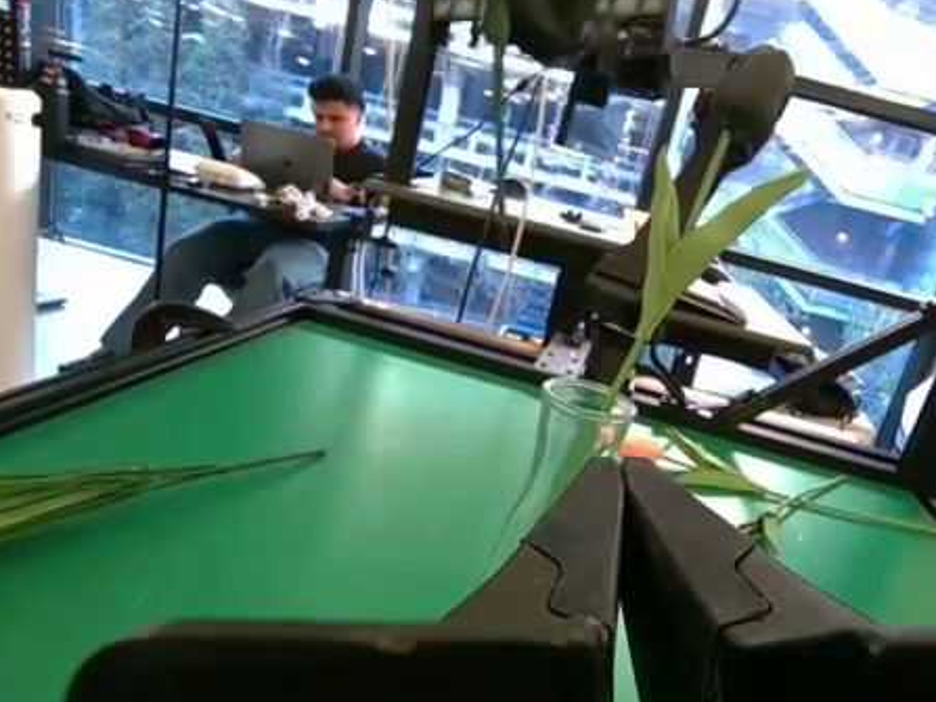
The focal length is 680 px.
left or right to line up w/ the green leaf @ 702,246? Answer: Right.
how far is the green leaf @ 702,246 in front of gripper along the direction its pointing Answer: ~213 millimeters.
